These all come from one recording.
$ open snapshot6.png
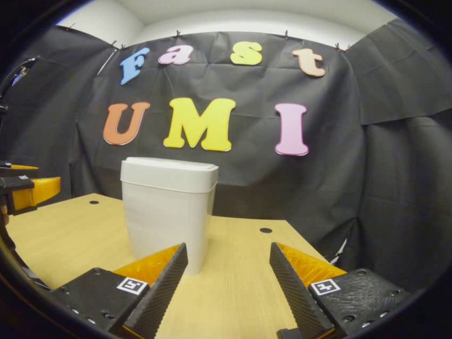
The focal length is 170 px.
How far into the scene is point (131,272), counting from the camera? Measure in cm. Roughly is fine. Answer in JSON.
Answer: {"answer_cm": 8}
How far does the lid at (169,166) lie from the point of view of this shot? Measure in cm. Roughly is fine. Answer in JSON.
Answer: {"answer_cm": 30}
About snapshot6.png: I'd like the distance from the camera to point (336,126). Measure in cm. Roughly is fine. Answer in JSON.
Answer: {"answer_cm": 73}
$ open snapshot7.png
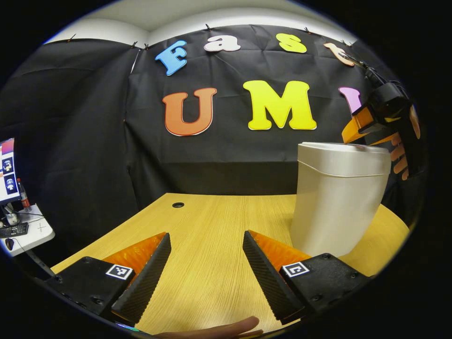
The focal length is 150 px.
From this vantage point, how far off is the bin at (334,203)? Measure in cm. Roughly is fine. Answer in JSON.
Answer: {"answer_cm": 19}
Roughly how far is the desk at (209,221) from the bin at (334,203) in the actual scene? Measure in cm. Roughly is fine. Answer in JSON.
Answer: {"answer_cm": 37}
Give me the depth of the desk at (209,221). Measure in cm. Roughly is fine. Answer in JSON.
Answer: {"answer_cm": 46}
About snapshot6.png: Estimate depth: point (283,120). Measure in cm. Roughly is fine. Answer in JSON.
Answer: {"answer_cm": 77}
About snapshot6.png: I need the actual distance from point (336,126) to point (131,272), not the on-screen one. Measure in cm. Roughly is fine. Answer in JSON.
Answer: {"answer_cm": 98}
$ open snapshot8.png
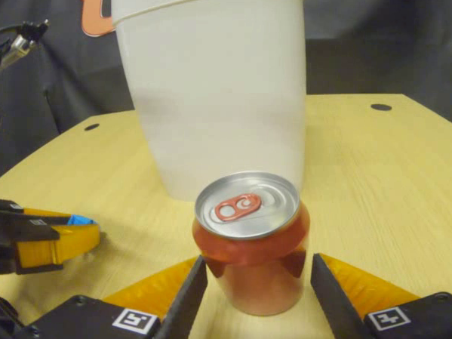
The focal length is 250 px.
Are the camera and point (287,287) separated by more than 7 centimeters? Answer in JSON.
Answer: {"answer": true}
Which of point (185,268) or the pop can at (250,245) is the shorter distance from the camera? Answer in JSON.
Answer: {"answer": "pop can at (250,245)"}
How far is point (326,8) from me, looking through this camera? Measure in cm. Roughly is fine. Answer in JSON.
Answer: {"answer_cm": 48}
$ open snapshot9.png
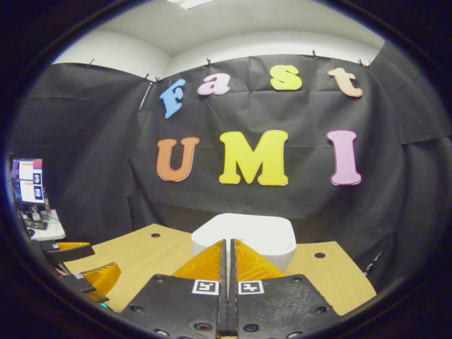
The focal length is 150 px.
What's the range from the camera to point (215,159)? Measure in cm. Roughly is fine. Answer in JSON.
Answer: {"answer_cm": 82}
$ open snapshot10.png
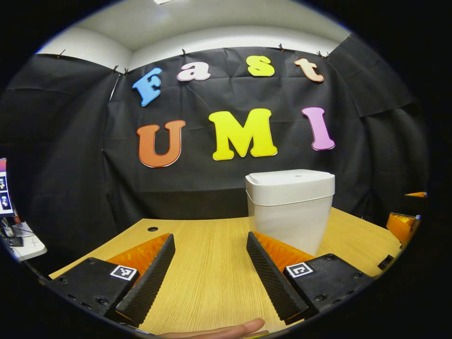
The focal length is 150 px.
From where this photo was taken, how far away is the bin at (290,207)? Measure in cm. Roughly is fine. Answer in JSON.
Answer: {"answer_cm": 26}
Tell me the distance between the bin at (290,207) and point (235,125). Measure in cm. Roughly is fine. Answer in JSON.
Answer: {"answer_cm": 59}
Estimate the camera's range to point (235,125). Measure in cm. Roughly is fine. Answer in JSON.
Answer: {"answer_cm": 74}
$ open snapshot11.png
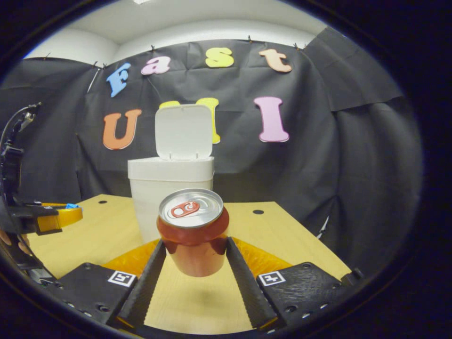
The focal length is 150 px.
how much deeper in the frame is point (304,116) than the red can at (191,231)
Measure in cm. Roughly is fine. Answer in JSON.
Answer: {"answer_cm": 66}
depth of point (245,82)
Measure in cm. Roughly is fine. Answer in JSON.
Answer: {"answer_cm": 78}
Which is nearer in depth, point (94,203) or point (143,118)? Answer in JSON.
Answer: {"answer": "point (94,203)"}
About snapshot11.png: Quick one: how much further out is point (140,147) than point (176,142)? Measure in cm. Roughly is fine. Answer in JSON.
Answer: {"answer_cm": 32}
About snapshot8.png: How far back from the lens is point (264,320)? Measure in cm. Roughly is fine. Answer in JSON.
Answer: {"answer_cm": 16}
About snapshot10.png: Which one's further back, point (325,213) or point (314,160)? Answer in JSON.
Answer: {"answer": "point (314,160)"}
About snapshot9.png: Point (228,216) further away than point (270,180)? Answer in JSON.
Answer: {"answer": false}
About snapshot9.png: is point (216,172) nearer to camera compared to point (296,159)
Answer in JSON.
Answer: {"answer": false}
